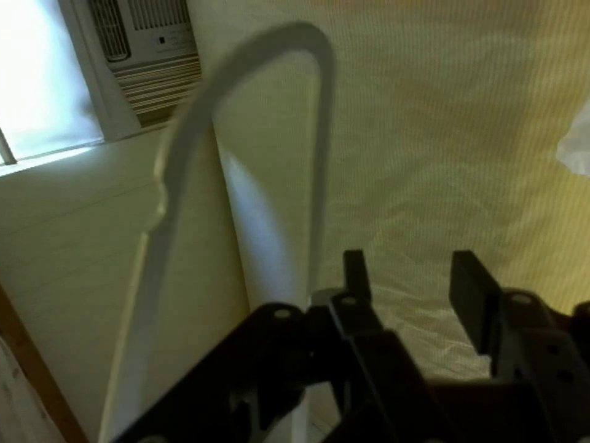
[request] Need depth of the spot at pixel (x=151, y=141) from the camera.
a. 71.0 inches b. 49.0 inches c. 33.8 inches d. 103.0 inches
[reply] b
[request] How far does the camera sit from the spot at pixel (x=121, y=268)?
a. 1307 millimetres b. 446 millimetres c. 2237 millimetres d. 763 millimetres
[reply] a
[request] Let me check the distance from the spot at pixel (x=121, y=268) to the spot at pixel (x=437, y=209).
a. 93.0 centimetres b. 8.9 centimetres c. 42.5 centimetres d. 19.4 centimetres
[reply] a
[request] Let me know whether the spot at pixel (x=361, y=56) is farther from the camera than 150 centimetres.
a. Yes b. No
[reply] b
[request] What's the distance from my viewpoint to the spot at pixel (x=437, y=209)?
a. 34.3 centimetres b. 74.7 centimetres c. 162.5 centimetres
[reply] b
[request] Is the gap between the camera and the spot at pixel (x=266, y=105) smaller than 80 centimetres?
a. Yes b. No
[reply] b
